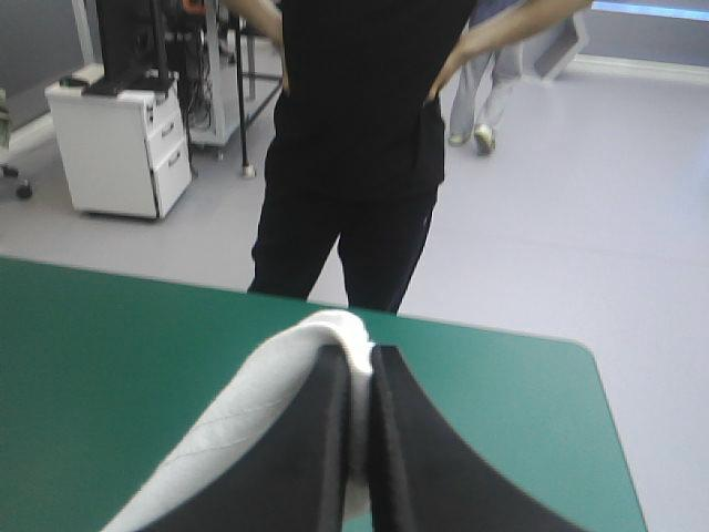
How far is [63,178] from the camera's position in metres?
2.819

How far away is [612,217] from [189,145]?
2.251m

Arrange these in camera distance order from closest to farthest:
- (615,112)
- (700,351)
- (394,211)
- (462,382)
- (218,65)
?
(462,382)
(394,211)
(700,351)
(218,65)
(615,112)

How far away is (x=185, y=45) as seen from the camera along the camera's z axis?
9.173 ft

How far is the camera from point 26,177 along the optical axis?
2804 millimetres

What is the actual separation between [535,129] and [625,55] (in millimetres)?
2111

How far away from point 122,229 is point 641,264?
232.2 cm

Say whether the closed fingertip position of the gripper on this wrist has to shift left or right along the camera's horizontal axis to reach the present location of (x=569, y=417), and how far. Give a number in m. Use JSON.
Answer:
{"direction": "right", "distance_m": 0.279}

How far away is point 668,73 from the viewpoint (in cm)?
514.9

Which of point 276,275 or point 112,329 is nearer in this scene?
point 112,329

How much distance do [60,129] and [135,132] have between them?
0.317 meters

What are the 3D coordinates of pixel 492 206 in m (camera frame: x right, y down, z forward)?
(0.720, -0.173, 2.834)

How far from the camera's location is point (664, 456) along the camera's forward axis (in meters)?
1.597

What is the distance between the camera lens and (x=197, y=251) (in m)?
2.347

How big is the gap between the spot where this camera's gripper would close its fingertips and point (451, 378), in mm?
670

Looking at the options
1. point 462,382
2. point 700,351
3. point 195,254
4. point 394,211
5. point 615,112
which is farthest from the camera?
point 615,112

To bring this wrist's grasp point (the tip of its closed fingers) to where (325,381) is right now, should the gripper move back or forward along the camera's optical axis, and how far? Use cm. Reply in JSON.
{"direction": "back", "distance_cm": 2.3}

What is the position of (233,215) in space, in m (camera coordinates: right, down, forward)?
(-0.575, -0.118, 2.621)

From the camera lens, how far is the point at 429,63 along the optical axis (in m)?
0.933

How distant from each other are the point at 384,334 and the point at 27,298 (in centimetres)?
55.6

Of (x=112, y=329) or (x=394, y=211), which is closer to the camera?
(x=112, y=329)

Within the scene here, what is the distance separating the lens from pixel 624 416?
5.638 ft

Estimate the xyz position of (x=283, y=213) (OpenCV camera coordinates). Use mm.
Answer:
(-156, -60, 1216)

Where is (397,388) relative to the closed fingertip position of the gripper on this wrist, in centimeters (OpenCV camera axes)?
(0.6, -0.6, -2.5)

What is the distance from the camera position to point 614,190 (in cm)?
309.5

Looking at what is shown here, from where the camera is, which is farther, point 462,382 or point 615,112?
point 615,112

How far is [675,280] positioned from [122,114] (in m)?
2.408
